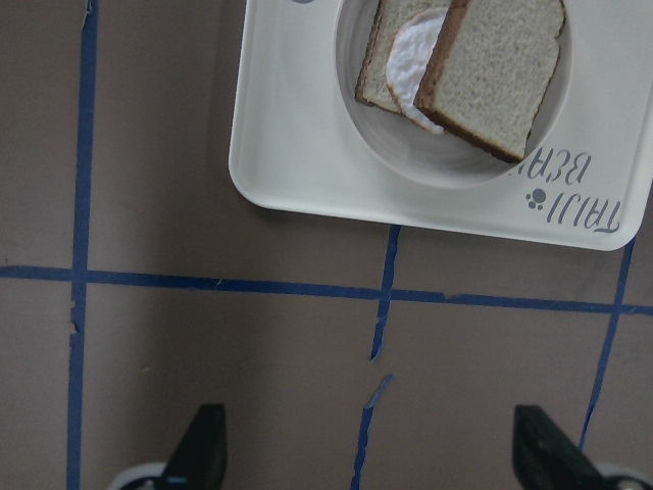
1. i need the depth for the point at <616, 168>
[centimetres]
Depth: 43.4 cm.
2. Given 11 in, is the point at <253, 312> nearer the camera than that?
no
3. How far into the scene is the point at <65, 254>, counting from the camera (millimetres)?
The camera is 342 mm from the point at <65, 254>.
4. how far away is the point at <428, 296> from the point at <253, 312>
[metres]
Roughly 0.151 m in a straight line.
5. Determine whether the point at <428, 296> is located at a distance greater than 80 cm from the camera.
no
